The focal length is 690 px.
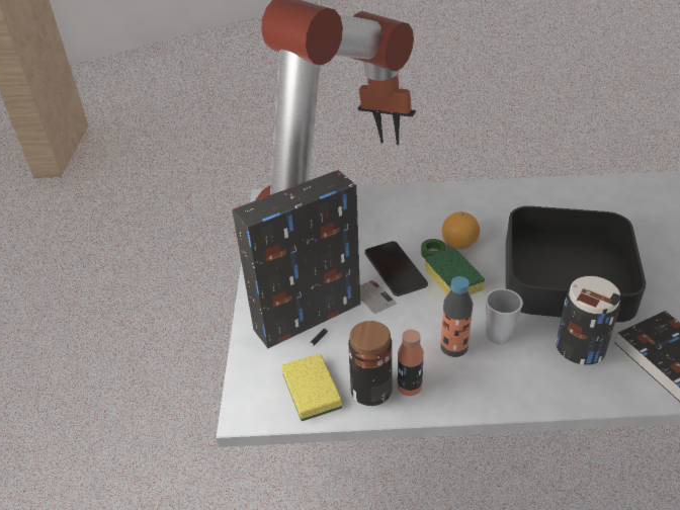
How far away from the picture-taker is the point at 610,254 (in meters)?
1.446

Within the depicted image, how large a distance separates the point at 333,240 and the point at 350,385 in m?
0.255

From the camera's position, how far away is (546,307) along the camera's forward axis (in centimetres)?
130.5

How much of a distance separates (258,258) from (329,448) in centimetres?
95.3

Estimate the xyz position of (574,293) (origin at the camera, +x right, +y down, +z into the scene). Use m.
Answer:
(0.399, 0.066, 1.157)

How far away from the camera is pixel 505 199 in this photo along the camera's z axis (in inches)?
63.74

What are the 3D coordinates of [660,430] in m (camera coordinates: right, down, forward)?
(0.909, 0.499, 1.921)

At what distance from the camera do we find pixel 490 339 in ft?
4.173

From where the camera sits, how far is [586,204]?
5.216 feet

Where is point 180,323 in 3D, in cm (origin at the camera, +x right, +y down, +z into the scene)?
(-53.8, 23.1, 234.2)

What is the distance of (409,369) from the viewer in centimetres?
114.3

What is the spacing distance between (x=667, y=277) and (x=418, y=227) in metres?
0.532

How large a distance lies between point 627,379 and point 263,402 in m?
0.638

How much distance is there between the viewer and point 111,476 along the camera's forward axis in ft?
6.231

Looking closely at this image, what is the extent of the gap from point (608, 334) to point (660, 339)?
12.3 centimetres

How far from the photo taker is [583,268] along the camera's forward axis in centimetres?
141.5

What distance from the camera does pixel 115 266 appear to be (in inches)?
101.86

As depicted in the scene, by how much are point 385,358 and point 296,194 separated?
312 millimetres
